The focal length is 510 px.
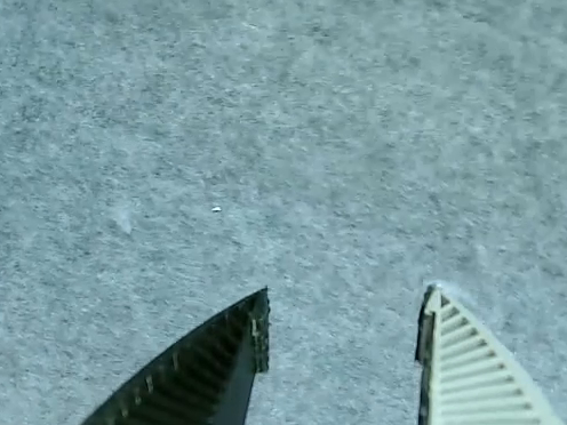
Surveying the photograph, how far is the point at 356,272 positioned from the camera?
236 millimetres

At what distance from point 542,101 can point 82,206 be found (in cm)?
20.0

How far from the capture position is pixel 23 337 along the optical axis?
10.08 inches

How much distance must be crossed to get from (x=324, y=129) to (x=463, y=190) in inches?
2.57

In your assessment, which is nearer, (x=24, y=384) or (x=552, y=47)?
(x=552, y=47)

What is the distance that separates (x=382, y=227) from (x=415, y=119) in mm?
49

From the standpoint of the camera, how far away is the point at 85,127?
0.733 ft

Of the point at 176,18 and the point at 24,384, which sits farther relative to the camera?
the point at 24,384

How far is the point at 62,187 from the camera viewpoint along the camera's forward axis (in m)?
0.232

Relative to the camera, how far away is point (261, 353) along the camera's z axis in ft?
0.408

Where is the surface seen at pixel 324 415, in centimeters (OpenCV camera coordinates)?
(2.1, 10.5, 26.3)

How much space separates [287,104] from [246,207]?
0.048 m

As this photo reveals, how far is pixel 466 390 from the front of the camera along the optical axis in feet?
0.300

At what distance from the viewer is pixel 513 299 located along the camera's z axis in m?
0.234

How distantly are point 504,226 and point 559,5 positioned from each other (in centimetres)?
8.9

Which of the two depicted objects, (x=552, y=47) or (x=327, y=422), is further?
(x=327, y=422)

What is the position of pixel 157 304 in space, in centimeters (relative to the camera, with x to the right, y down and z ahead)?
(-6.0, 4.4, 24.7)

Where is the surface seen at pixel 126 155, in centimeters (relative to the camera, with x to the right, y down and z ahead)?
(-6.8, -2.4, 22.6)

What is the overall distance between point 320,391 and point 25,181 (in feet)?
0.561

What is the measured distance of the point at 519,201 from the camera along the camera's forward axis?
8.67 inches

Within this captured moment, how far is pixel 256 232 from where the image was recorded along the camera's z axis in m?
0.233
